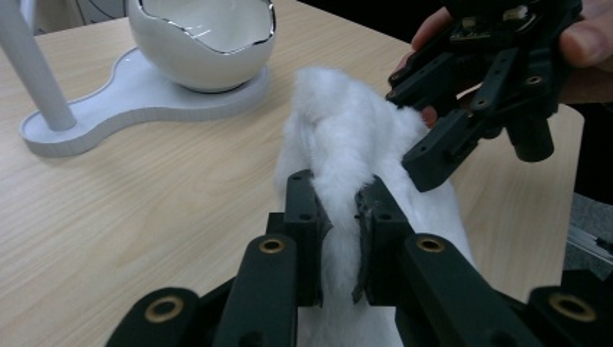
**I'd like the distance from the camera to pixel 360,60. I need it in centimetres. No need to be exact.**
about 45 centimetres

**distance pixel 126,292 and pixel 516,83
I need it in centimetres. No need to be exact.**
about 25 centimetres

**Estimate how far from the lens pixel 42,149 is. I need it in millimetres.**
about 250 millimetres

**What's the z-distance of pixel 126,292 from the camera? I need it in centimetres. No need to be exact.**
about 19 centimetres

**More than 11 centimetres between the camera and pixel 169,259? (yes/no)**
yes

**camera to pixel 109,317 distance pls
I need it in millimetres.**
about 178 millimetres

